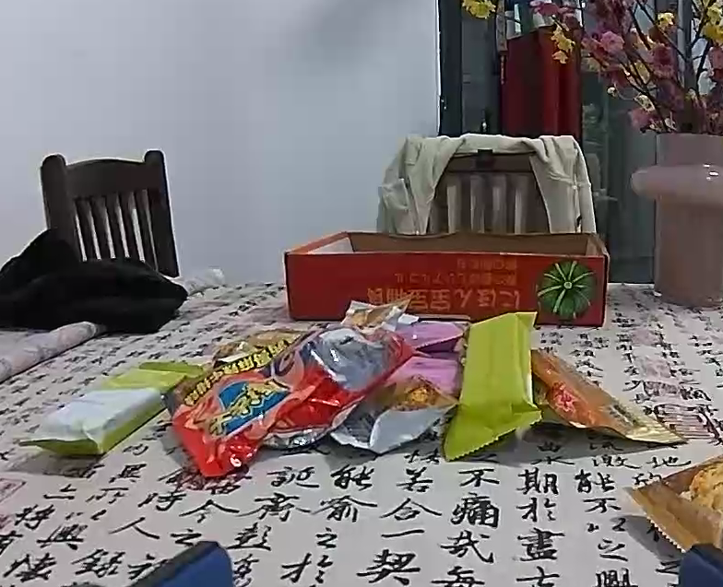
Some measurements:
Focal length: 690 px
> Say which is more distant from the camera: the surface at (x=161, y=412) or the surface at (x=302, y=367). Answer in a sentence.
Comparing how far the surface at (x=161, y=412) and the surface at (x=302, y=367) are from the camera, the farther is the surface at (x=161, y=412).
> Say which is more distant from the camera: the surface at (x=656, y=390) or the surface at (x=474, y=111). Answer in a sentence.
Comparing how far the surface at (x=656, y=390) and the surface at (x=474, y=111) are from the camera, the farther is the surface at (x=474, y=111).
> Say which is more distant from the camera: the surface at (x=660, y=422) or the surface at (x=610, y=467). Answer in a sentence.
Comparing how far the surface at (x=660, y=422) and the surface at (x=610, y=467) are from the camera, the farther is the surface at (x=660, y=422).
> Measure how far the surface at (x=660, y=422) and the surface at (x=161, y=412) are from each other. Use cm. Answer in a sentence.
Between the surface at (x=660, y=422) and the surface at (x=161, y=412), the distance is 32.4 cm.
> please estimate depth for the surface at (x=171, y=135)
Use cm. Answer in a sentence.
Along the camera's viewing axis, the surface at (x=171, y=135) is 158.5 cm out.
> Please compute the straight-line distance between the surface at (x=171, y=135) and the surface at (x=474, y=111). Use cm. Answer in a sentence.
From the surface at (x=171, y=135) to the surface at (x=474, y=111) it is 100.2 cm.
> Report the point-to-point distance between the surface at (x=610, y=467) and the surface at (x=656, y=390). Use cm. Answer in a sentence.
The 3D distance between the surface at (x=610, y=467) and the surface at (x=656, y=390) comes to 13.7 cm.
